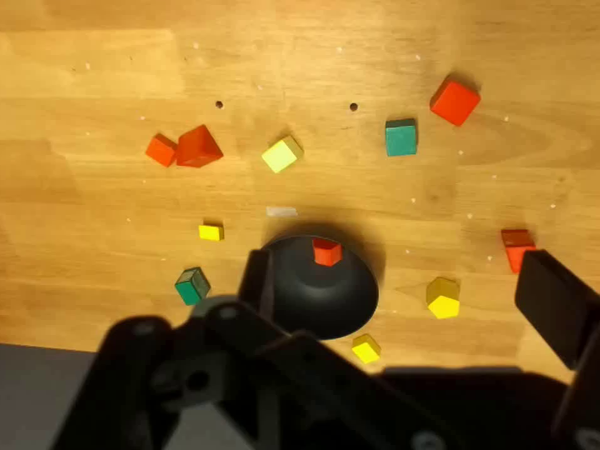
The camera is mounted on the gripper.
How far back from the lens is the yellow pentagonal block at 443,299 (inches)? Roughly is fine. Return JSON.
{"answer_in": 23}
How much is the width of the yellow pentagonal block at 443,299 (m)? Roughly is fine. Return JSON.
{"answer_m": 0.04}
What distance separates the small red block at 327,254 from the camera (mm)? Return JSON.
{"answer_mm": 578}
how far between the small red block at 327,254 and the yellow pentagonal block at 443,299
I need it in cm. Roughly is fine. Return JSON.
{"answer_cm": 16}
